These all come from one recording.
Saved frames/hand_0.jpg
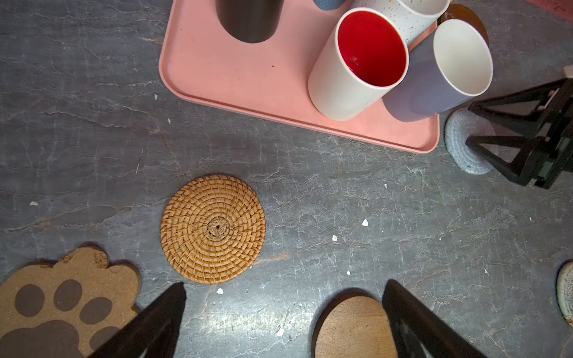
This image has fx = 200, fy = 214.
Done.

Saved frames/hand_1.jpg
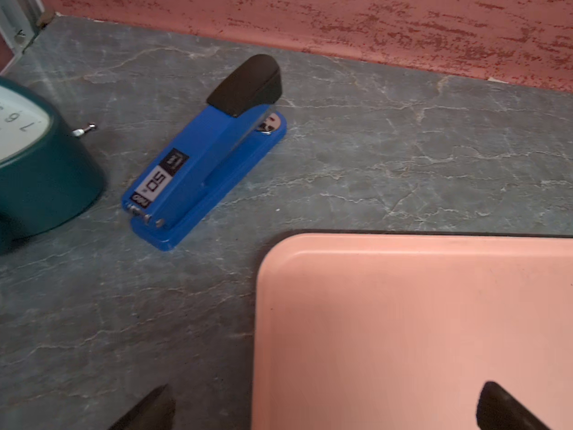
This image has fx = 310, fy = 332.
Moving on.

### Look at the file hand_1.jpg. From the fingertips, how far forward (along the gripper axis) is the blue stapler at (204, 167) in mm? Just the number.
139

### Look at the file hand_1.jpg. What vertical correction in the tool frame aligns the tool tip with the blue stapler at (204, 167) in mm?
up: 28

